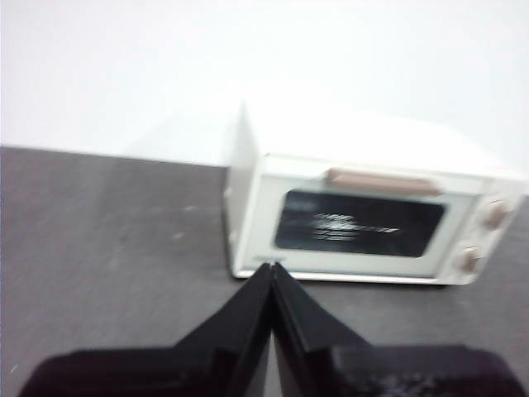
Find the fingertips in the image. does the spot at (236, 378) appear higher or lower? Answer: lower
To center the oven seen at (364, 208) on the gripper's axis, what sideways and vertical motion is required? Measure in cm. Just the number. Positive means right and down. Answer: [11.5, 10.3]
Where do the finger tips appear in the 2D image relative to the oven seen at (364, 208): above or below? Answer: below
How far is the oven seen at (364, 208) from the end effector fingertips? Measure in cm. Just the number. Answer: 36.4
